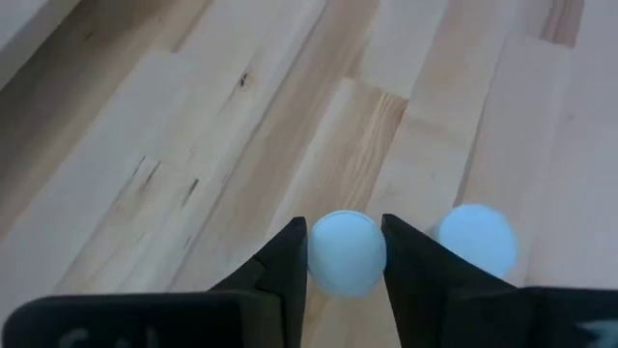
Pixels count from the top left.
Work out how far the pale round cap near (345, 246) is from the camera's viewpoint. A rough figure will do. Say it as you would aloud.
Ten centimetres.
